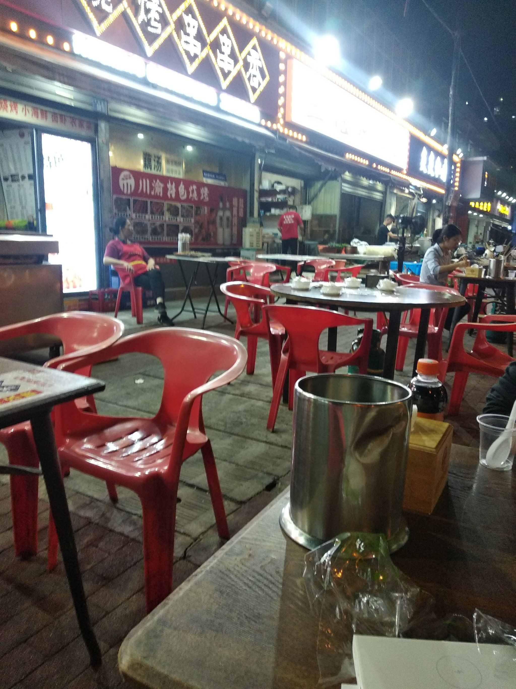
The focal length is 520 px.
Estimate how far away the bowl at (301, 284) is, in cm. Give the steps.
Edge pixels: (291, 281), (311, 285)
Physical size ≈ 13.5 cm
Size in the image = √((311 - 291)² + (285 - 281)²) = 20 px
Distance from the camera = focal length · physical size / size in the image = 520 · 13.5 / 20 = 351.0 cm
